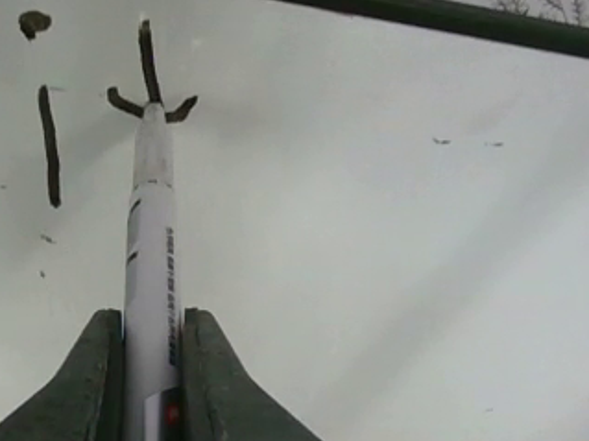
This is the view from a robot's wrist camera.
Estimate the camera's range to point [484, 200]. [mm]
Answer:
206 millimetres.
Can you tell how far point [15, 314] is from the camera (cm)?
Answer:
22.0 centimetres.
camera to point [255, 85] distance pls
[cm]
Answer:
17.6 centimetres.
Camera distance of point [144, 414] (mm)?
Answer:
109 millimetres.
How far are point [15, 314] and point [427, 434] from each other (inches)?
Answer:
5.8 inches.
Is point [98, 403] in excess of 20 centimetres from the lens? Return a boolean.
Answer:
False
